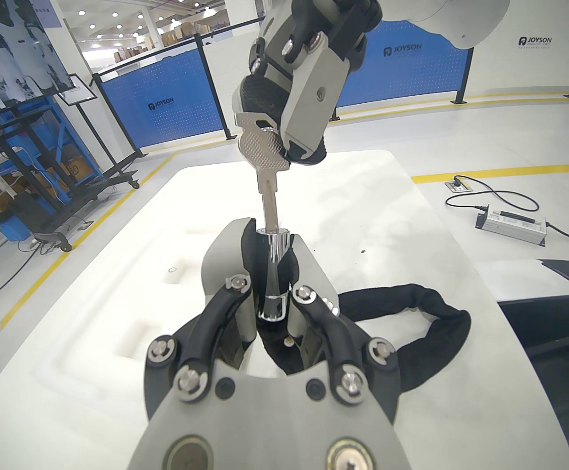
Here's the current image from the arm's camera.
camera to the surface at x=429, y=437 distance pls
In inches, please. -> About 5.8 in from the camera.
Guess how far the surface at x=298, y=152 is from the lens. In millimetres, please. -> Estimated at 108 mm.
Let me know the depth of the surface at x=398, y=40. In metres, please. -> It's about 2.039 m away.
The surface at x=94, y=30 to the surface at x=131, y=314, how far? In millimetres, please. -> My estimate is 5058 mm.
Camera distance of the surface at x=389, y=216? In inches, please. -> 13.6 in from the camera.
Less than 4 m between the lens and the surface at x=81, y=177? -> yes
